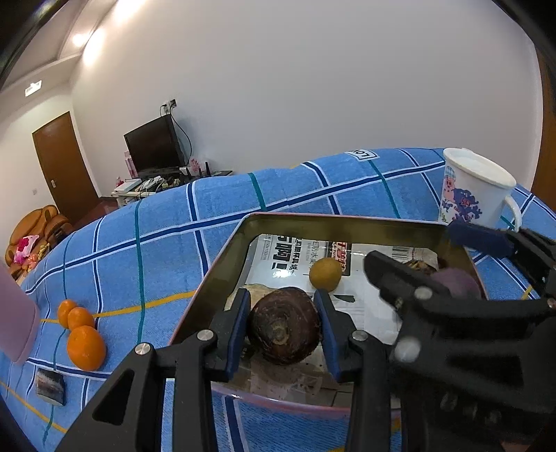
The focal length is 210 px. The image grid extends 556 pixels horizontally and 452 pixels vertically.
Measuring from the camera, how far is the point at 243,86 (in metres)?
1.039

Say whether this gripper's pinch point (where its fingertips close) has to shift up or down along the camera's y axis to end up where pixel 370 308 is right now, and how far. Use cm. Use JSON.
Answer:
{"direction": "down", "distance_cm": 2.0}

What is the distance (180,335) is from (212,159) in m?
1.590

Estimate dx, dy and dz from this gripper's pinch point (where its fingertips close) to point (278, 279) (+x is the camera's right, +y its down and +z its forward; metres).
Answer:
(-0.001, 0.001, 0.060)

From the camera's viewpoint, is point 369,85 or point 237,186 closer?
point 237,186

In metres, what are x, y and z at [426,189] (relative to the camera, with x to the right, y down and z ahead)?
(0.204, -0.070, 0.240)

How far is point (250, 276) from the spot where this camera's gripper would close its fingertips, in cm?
7.1

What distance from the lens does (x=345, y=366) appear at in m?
0.062

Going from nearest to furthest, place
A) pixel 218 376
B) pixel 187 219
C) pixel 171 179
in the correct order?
pixel 218 376
pixel 187 219
pixel 171 179

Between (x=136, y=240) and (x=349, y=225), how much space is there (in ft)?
0.768

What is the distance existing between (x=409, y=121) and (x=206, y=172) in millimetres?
1305

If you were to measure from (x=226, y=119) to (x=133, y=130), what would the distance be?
0.996 meters

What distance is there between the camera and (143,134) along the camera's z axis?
1.403 meters

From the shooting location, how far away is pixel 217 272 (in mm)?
154

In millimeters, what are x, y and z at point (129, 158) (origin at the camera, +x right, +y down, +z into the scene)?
(-1616, -873, 1764)

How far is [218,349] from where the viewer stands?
2.78 inches

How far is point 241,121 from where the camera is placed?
1202mm

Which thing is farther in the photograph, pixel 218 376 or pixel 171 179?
pixel 171 179

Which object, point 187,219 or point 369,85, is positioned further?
point 369,85

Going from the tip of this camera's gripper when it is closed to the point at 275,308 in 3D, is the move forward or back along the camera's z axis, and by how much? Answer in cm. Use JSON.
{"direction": "back", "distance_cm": 3.1}

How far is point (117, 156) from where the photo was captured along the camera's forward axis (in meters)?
2.031

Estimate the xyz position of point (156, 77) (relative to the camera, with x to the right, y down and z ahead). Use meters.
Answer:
(-1.018, -1.337, 1.155)

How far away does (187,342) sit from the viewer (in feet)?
0.227

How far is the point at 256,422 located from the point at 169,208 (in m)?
0.231

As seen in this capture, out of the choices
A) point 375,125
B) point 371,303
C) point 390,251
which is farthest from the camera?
point 375,125

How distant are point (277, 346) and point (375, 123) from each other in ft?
3.756

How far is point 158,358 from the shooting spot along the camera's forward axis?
2.47 inches
